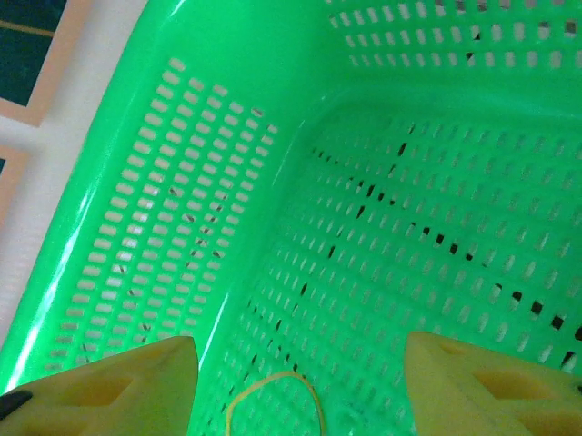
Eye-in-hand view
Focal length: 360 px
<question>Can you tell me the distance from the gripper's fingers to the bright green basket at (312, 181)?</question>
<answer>12.2 centimetres.</answer>
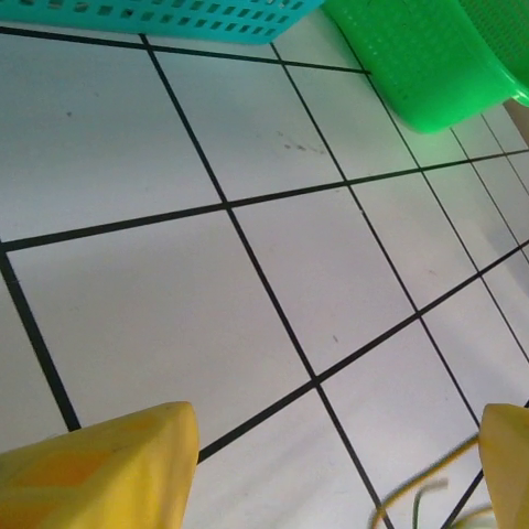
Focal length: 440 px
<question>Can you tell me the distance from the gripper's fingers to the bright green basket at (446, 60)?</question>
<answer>30.0 centimetres.</answer>
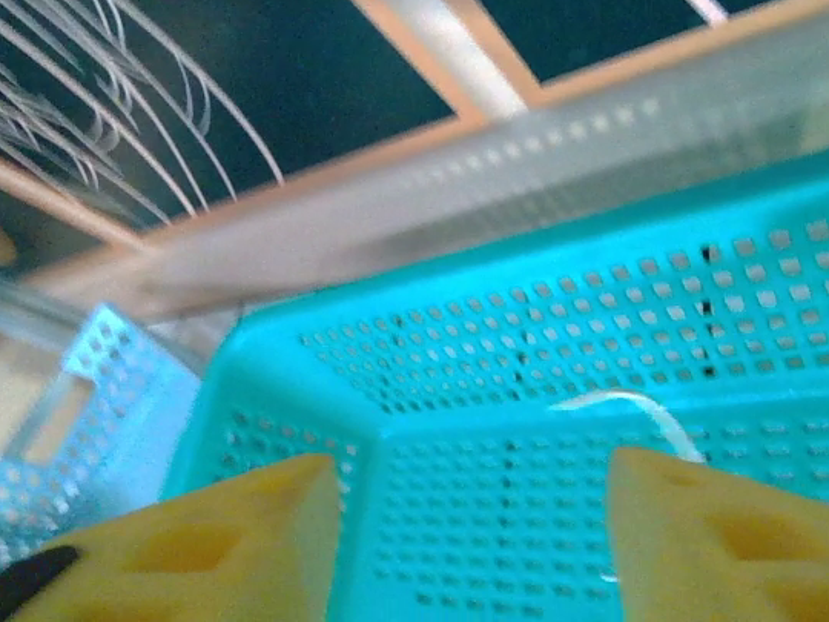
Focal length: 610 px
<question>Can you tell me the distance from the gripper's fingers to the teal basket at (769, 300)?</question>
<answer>15.9 centimetres.</answer>
